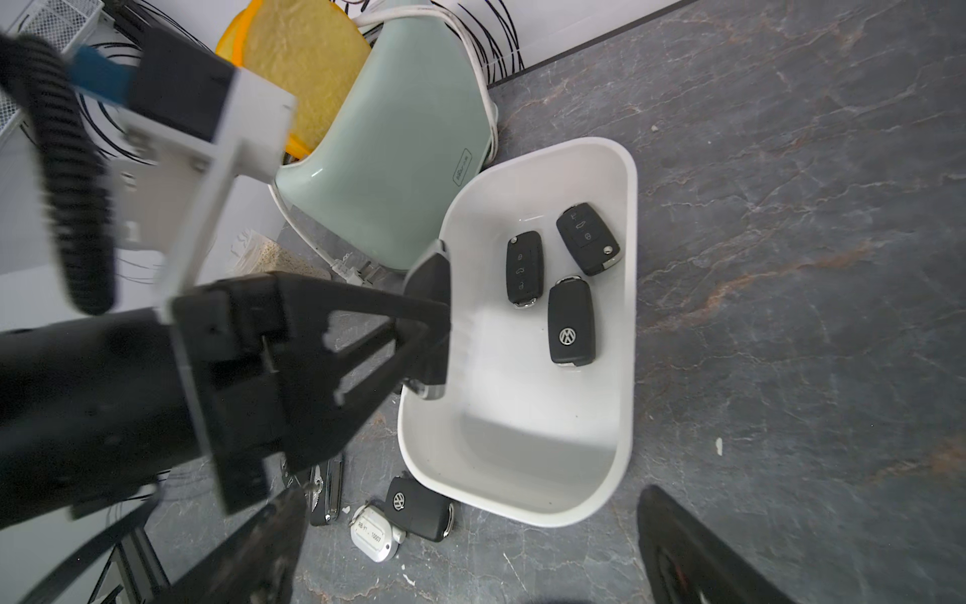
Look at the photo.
If I nudge the gripper to the left, will it move away from the boxed key? Yes or no?
Yes
Is the storage box located at (x=521, y=444) to the left or right of the gripper in the image?
right
Would the fingertips move past the storage box located at (x=521, y=444) with the gripper advancing 200 mm? Yes or no?
Yes
Moving the gripper 80 mm ahead, are its fingertips left short of the boxed key? Yes or no?
Yes
For the boxed key to reach the storage box located at (x=521, y=444), which vertical direction in the image does it need to move?
down
